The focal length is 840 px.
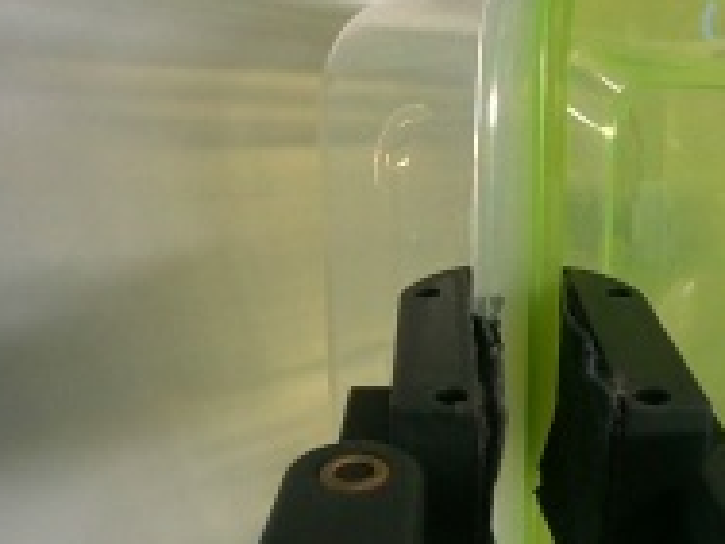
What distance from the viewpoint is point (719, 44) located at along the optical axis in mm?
181

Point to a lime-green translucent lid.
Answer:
(669,144)

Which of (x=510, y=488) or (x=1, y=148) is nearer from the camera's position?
(x=510, y=488)

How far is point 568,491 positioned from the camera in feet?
0.28

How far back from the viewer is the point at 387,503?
6.6cm

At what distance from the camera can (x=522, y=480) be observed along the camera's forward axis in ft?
0.31

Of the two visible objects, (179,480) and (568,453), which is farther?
(179,480)

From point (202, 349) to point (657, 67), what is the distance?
0.367 feet

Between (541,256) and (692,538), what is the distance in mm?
36

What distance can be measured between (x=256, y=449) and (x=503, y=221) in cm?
9.2

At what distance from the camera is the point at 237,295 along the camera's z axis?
17.7cm

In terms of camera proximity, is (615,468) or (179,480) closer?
(615,468)

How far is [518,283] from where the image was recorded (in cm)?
9.5

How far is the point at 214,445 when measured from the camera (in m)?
0.16

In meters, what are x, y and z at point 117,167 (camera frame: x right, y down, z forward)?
(-0.047, -0.020, 0.167)

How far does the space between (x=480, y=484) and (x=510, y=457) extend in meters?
0.02

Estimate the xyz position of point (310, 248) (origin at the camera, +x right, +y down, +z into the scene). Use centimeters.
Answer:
(-1.1, -0.5, 19.5)

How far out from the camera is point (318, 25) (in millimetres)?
211
